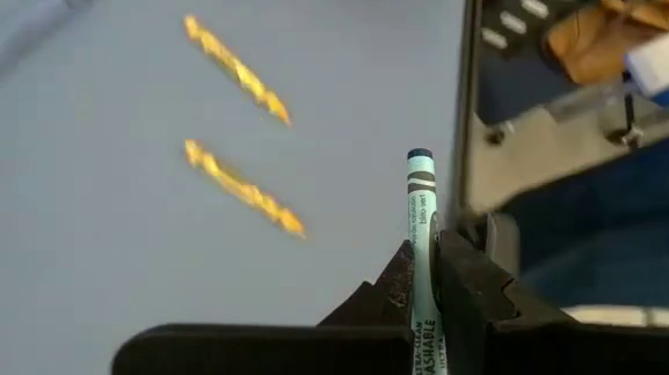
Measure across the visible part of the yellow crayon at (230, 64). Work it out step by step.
Actual size ≈ 10.0 cm
Endpoints: (184, 20), (290, 121)
Size in pixels = sqrt((290 - 184)^2 + (121 - 20)^2) = 146 px
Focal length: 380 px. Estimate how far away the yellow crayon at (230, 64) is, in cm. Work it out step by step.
Distance from the camera = focal length * actual size / size in pixels = 380 * 10.0 / 146 = 26.0 cm
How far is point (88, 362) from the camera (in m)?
0.197
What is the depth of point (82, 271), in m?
0.205
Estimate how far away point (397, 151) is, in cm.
31.2
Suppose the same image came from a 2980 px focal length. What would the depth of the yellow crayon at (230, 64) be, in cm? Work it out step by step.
Distance from the camera = focal length * actual size / size in pixels = 2980 * 10.0 / 146 = 204.1 cm
